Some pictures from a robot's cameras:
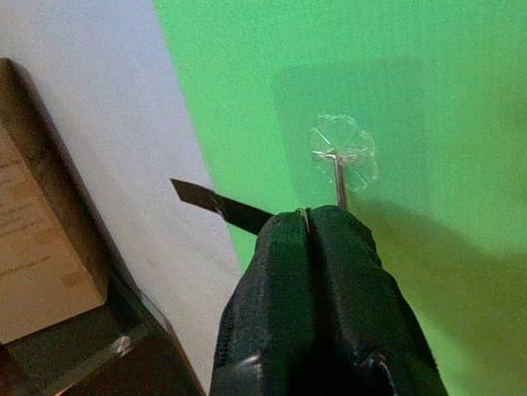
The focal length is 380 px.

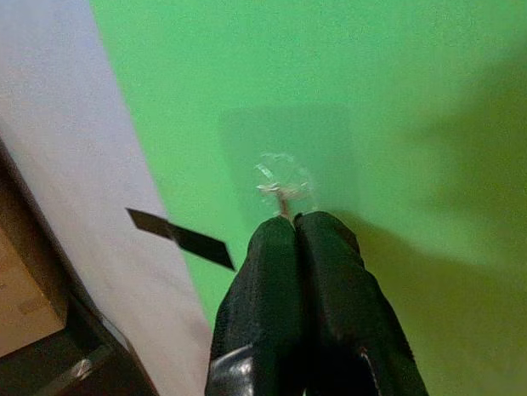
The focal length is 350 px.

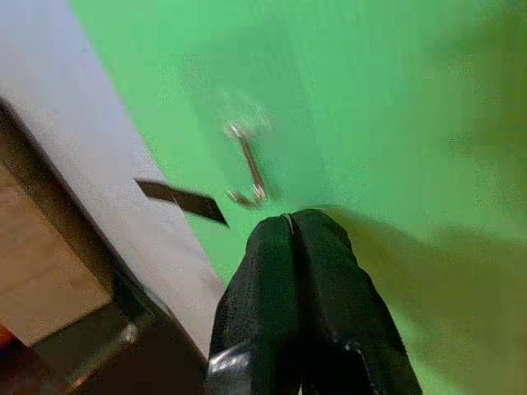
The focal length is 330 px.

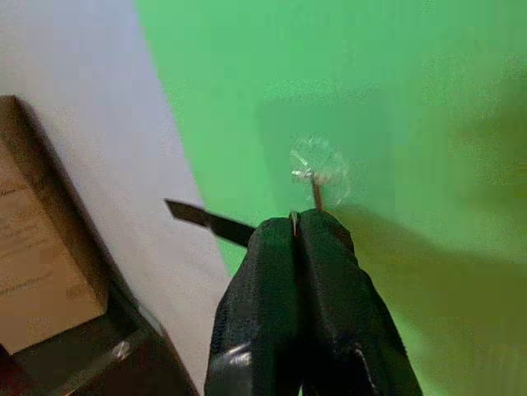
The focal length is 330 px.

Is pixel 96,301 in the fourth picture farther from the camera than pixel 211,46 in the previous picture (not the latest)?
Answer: Yes.
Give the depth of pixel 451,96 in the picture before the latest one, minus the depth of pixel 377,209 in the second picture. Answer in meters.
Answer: -0.031 m.
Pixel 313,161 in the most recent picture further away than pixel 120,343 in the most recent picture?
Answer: No.
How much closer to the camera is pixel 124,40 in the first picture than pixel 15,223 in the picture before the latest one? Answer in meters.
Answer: 0.288 m.
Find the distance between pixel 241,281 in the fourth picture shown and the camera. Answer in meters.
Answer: 0.070 m.
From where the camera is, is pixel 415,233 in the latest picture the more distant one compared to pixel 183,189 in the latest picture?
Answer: No.
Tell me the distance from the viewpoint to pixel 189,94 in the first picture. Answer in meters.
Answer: 0.180 m.
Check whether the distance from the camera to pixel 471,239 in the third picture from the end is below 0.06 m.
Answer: No.
